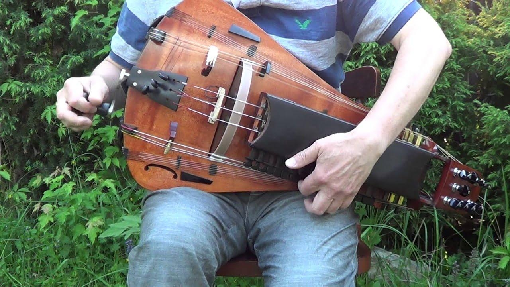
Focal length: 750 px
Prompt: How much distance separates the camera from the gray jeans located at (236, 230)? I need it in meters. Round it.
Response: 1.22m or so.

